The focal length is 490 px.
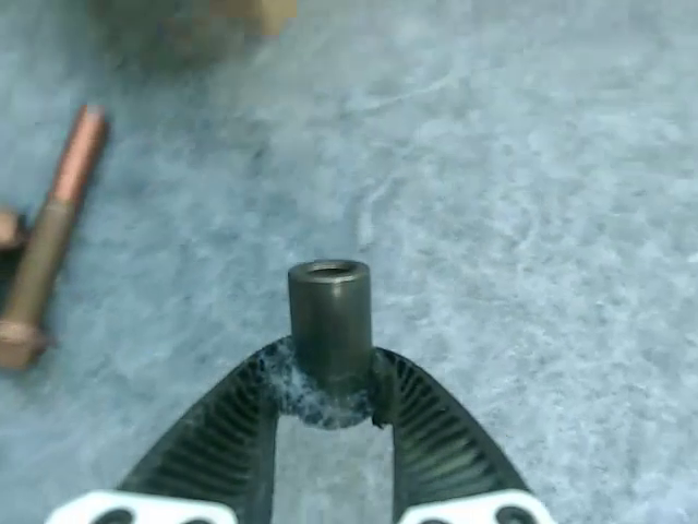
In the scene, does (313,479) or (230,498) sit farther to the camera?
(313,479)

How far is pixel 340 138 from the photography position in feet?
0.491

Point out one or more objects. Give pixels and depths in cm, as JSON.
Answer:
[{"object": "copper bolt", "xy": [55, 236], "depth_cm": 14.0}, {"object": "dark sleeve", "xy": [331, 317], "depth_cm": 9.8}]

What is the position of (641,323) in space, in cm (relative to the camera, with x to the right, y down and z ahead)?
(8.3, 1.8, 14.7)

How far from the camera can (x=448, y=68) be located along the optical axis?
151 mm

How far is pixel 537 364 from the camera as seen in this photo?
0.479 feet

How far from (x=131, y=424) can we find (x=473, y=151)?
129 millimetres

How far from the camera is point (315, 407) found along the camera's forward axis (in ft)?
0.343

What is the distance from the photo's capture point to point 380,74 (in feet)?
0.495

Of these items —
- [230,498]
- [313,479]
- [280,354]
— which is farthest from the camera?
[313,479]

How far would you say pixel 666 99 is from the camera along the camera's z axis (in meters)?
0.151

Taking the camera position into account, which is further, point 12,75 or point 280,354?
point 12,75

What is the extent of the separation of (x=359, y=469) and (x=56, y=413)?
9.0cm

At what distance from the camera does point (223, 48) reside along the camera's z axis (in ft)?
0.495

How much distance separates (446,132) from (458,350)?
6.6cm

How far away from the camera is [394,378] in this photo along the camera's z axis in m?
0.109

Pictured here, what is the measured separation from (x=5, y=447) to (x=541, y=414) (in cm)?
15.7

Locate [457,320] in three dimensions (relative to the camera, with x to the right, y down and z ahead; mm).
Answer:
(28, 17, 146)
